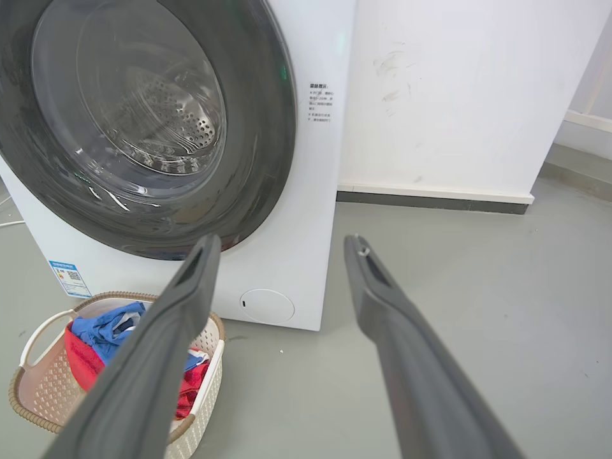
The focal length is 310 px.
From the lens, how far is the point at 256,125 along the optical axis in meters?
0.39

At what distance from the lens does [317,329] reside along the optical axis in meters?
0.68

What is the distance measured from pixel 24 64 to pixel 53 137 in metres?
0.11

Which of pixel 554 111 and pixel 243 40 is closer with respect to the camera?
pixel 243 40

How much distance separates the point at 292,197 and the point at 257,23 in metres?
0.23

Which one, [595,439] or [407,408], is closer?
[407,408]

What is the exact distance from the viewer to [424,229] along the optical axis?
105.0 cm

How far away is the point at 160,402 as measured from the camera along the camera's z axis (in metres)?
0.06

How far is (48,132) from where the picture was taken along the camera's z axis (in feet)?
1.50

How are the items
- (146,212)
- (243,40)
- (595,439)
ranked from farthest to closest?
(595,439) > (146,212) > (243,40)

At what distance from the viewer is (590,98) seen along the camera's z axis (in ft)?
4.37

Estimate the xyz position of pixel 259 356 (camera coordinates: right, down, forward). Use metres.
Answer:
(-0.099, 0.264, 0.650)

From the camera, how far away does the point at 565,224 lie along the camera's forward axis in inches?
43.11

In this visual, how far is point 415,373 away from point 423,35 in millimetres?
996

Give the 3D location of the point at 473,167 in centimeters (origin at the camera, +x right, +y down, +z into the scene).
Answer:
(53.1, -20.0, 105.6)

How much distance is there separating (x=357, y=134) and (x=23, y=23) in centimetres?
84.6

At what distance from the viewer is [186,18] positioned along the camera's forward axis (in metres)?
0.33

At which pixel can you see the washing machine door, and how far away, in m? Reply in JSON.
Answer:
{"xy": [265, 159], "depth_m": 0.405}
